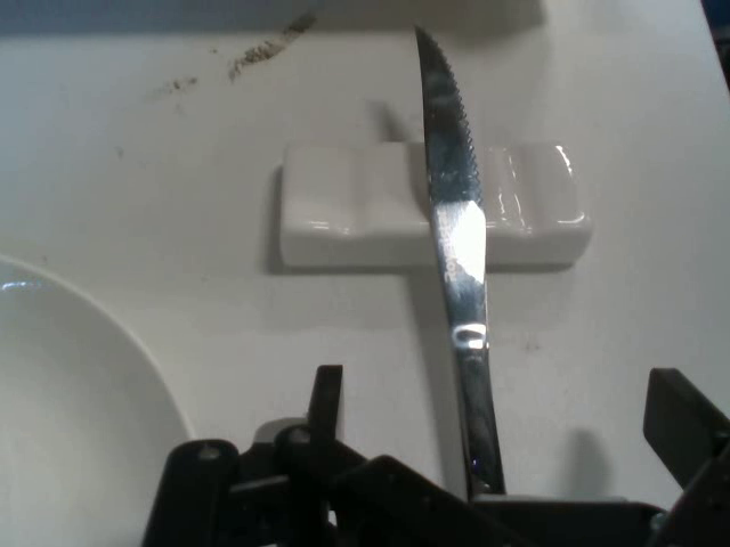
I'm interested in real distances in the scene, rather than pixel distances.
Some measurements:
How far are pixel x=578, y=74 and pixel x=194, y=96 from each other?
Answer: Approx. 15.2 cm
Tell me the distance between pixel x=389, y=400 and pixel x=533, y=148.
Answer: Approx. 10.0 cm
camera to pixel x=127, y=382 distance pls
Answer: Approx. 18.7 cm
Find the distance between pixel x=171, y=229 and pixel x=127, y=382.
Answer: Approx. 6.4 cm
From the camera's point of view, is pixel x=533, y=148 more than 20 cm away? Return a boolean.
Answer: True
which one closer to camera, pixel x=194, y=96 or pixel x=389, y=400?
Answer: Pixel x=389, y=400
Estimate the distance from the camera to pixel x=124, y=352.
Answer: Approx. 18.8 cm
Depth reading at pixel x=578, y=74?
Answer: Approx. 27.9 cm
